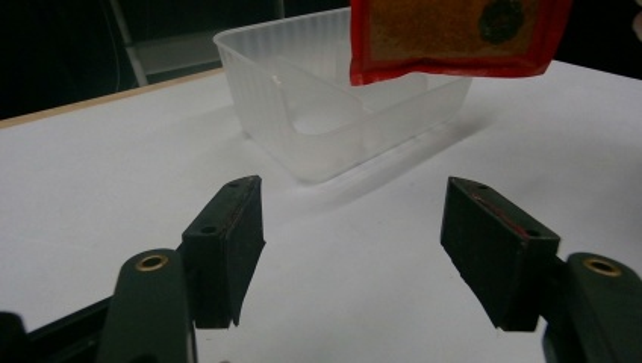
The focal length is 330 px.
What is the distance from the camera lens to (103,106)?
37.9cm

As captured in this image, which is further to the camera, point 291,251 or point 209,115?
point 209,115

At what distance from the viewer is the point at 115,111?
0.370 metres

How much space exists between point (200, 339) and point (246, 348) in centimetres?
2.5

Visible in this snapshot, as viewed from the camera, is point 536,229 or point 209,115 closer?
point 536,229

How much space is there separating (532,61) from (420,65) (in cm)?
8.0

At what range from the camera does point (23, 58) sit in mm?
1168

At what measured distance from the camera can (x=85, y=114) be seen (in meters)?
0.366

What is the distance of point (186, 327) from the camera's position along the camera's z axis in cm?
5.1

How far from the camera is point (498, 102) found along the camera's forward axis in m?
0.392

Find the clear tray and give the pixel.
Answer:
(318, 114)

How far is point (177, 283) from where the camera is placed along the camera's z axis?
6.0 cm

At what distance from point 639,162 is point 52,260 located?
1.581 feet

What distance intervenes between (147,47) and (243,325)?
1.658m

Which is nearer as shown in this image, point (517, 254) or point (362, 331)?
point (517, 254)

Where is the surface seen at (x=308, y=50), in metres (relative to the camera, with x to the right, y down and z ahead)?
(-0.012, -0.141, 0.353)

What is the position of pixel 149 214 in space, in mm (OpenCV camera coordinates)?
(-128, 25, 246)

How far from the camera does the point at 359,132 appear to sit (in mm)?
261
